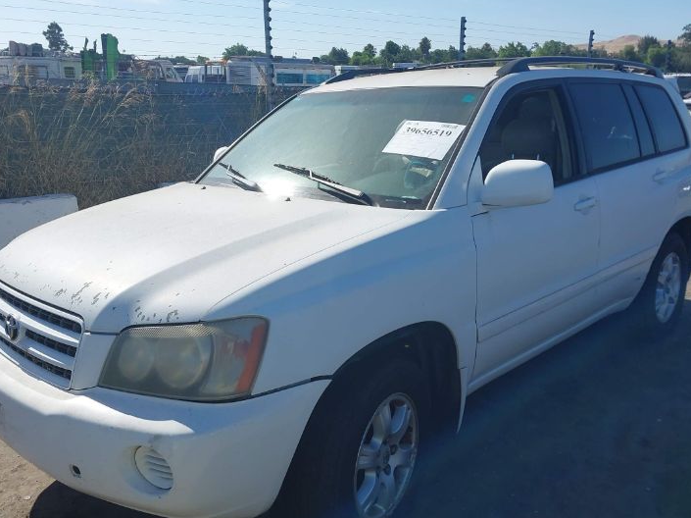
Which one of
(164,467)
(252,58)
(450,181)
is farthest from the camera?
(252,58)

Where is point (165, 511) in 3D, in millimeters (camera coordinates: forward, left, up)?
(2201, 579, -809)

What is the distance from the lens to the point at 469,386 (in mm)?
3172

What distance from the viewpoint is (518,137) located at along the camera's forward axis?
11.8ft

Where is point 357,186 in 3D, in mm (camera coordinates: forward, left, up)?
(3191, -54, 334)

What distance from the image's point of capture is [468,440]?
3.67 meters

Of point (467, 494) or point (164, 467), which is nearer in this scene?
point (164, 467)

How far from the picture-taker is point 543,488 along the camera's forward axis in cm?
324

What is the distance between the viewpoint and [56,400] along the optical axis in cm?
232

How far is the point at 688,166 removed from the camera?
4.95m

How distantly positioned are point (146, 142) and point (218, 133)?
1.12 metres

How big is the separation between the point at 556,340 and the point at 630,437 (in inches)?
24.6

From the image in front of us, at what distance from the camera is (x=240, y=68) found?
19219mm

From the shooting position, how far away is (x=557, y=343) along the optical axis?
12.8 feet

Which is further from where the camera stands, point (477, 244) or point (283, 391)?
point (477, 244)

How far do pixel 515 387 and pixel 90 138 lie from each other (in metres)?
6.00

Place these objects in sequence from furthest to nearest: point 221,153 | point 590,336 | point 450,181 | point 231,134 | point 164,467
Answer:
point 231,134 > point 590,336 > point 221,153 > point 450,181 > point 164,467

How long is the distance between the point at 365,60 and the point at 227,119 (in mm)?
18486

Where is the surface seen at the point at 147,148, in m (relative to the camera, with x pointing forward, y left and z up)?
(8.69, 2.52, 1.40)

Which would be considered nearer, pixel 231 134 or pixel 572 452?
pixel 572 452

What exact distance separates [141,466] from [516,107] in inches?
99.0

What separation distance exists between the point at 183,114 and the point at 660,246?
21.0 ft

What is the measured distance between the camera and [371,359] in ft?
8.64
